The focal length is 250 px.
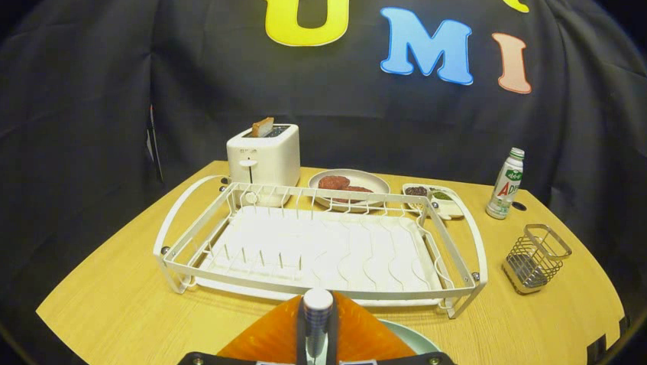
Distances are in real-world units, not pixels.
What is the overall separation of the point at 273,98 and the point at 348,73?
27.3cm

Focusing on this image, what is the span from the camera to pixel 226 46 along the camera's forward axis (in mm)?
719

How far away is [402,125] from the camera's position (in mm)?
833

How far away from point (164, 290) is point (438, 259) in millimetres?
445

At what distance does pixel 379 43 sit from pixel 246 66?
1.514ft

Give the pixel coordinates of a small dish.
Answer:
(433, 198)

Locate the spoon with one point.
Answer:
[317, 311]

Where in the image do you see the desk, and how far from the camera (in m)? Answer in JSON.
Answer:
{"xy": [131, 318], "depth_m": 0.214}

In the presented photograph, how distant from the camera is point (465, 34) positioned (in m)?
0.669

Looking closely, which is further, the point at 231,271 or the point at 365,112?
the point at 365,112

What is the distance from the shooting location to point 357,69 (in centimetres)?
76.0

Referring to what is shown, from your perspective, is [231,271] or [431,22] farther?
[431,22]

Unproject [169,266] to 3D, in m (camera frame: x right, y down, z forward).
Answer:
(-0.202, 0.123, 0.266)

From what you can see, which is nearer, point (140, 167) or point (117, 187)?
point (117, 187)

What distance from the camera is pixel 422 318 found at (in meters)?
0.267

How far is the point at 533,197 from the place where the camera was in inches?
26.57

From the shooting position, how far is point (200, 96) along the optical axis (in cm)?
79.2

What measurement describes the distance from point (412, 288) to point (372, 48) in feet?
2.666

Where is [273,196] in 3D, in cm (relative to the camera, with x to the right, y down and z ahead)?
(-10.6, 3.2, 51.9)

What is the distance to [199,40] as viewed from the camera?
2.304 ft

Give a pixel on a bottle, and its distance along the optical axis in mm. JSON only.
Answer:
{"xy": [506, 183], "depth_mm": 502}

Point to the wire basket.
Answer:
[535, 259]
